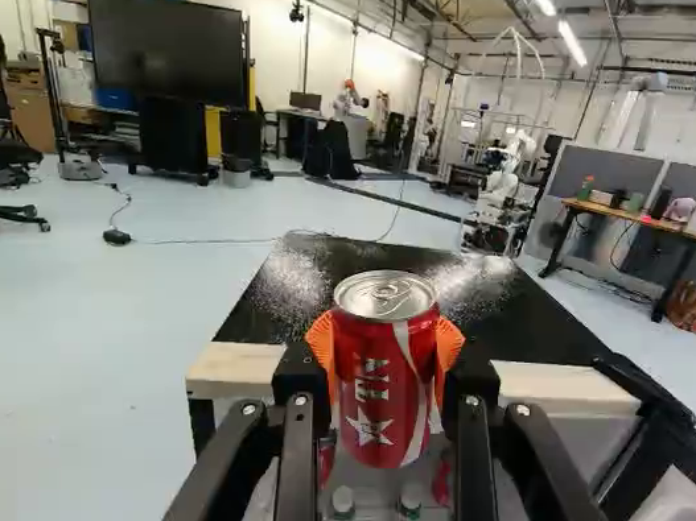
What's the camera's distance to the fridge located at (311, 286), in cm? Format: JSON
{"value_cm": 48.5}

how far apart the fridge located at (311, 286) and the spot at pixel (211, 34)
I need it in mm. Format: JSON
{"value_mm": 3754}

